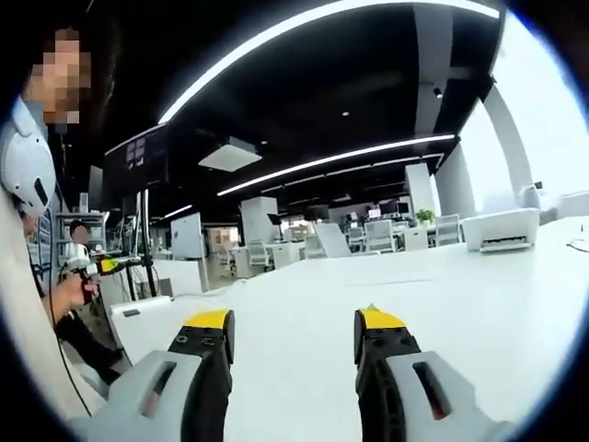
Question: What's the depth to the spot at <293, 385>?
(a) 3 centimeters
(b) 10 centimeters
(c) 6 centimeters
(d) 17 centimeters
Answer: d

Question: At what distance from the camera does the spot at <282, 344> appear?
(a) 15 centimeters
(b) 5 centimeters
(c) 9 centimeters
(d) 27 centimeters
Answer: d

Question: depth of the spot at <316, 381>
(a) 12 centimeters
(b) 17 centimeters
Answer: b

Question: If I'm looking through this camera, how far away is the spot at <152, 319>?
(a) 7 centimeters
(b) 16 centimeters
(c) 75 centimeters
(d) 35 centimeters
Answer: d

